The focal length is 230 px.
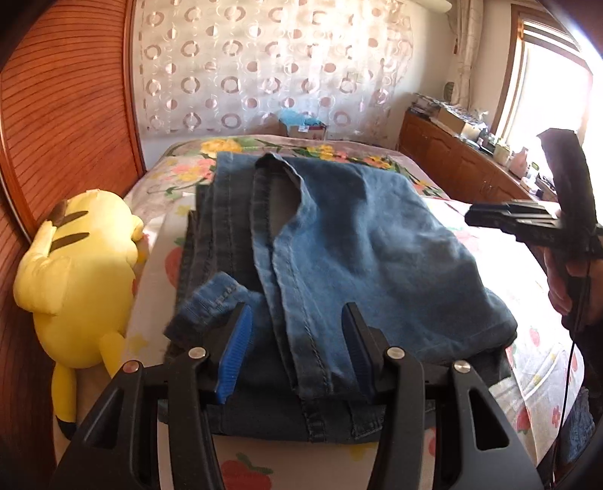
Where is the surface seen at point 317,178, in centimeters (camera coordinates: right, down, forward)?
(2.2, -7.5, 22.0)

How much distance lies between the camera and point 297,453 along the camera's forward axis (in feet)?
0.362

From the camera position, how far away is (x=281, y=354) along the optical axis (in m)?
0.118

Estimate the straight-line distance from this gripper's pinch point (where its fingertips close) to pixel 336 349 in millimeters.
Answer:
31

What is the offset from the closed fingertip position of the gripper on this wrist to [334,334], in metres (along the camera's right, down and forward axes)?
(0.024, 0.013, 0.002)

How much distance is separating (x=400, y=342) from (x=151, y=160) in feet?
7.227

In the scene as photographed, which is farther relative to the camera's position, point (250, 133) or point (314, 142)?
point (250, 133)

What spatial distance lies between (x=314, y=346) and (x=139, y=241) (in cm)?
50.5

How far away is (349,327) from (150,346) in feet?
0.499

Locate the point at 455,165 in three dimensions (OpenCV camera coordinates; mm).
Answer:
(1198, -667, 1347)

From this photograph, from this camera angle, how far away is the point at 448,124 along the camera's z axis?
4.391 ft

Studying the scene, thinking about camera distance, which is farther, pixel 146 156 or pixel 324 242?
pixel 146 156

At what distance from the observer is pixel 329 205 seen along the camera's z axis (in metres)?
0.211

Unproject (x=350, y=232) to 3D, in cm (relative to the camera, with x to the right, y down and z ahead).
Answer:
(4.9, -1.9, 20.0)

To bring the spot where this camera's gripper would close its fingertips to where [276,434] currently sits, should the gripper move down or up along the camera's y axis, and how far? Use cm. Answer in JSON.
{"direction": "down", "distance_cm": 6.5}

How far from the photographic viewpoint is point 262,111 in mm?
1598

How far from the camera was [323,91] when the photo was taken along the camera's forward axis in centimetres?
155.8

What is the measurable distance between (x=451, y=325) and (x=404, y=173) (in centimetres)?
119.9

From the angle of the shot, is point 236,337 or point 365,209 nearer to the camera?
point 236,337

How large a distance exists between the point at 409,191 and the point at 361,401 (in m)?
0.242

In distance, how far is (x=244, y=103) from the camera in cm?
151.7

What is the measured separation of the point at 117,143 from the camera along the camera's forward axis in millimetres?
632

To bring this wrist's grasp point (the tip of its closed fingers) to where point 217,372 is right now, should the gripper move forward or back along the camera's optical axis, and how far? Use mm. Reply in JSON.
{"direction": "back", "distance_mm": 63}

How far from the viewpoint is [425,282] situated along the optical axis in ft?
0.578

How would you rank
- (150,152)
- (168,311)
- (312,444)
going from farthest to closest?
(150,152), (168,311), (312,444)

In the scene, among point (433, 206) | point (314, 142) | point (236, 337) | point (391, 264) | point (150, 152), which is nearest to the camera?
point (236, 337)

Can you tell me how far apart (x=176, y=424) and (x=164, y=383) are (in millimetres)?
22
